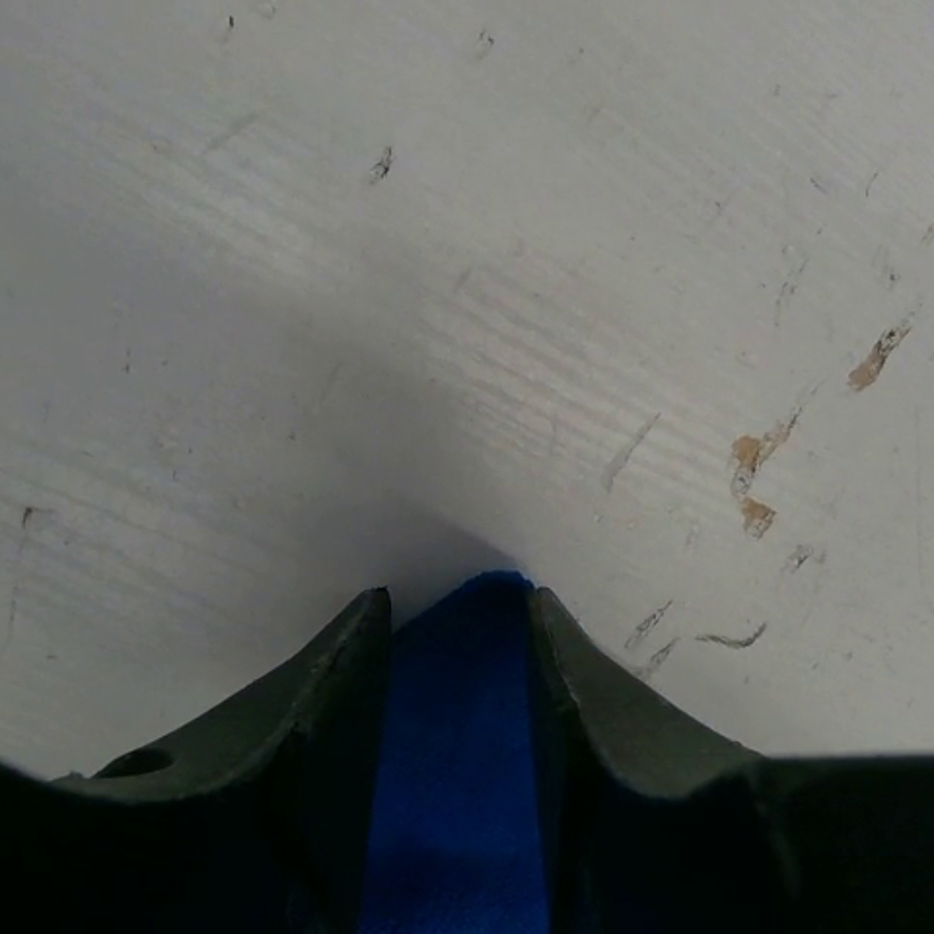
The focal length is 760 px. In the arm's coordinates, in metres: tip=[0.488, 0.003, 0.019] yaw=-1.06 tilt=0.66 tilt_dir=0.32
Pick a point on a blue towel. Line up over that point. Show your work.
Blue towel: at (456, 837)
Spot straight below the gripper: (456, 591)
Gap right in the image ≈ 0.000 m
Gap up in the image ≈ -0.057 m
Image right, in the arm's axes = (cos(yaw), sin(yaw)) = (cos(-1.06), sin(-1.06)) = (0.489, -0.872)
Image up, in the arm's axes = (-sin(yaw), cos(yaw)) = (0.872, 0.489)
Move = gap right × image right + gap up × image up = 0.000 × (0.489, -0.872) + (-0.057) × (0.872, 0.489) = (-0.050, -0.028) m
Goal = tip + move = (0.488, 0.003) + (-0.050, -0.028) = (0.438, -0.025) m
Length of the move = √((-0.050)² + (-0.028)²) = 0.057 m
Lined up to begin with (within 0.02 m)? 0.057 ≥ 0.02, so no
